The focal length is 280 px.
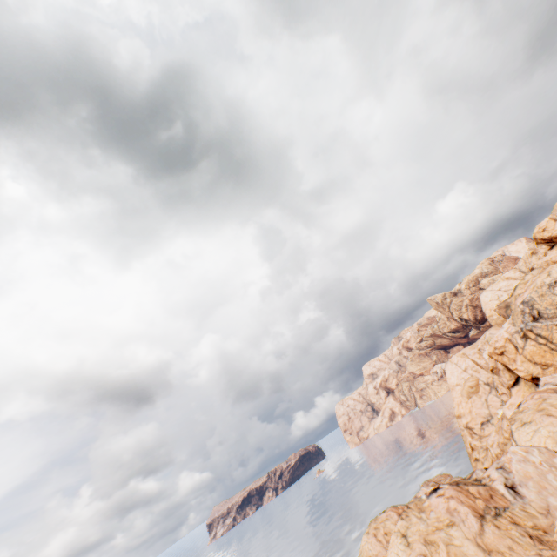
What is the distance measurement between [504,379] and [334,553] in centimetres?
5586

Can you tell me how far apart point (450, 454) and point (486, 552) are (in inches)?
2949

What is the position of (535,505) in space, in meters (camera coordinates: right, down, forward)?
(17.57, 15.49, 19.03)

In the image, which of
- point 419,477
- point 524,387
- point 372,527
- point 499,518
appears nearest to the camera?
point 499,518

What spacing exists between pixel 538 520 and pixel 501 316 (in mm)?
55767

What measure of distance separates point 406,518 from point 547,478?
10838 mm

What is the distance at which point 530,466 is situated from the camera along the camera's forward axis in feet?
70.7

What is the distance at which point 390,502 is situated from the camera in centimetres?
7194

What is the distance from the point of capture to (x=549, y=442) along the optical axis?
944 inches

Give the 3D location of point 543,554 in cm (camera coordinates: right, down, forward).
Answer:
(1546, 1612, 1625)

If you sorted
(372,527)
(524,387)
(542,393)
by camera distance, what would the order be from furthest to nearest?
(524,387) → (372,527) → (542,393)

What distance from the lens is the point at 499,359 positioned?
5159 cm

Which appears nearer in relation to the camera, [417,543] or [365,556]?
[417,543]

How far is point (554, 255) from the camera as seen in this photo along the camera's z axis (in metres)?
54.8

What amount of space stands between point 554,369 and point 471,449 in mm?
30975

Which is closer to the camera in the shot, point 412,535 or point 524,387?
point 412,535

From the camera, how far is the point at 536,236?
61.4 m

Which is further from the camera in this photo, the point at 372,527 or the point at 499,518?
the point at 372,527

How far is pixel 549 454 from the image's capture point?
22422 millimetres

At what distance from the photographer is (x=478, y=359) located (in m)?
65.6

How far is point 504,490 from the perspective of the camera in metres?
20.4

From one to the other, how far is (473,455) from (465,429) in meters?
6.67

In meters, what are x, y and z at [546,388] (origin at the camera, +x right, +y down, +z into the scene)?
(29.81, 12.22, 30.92)
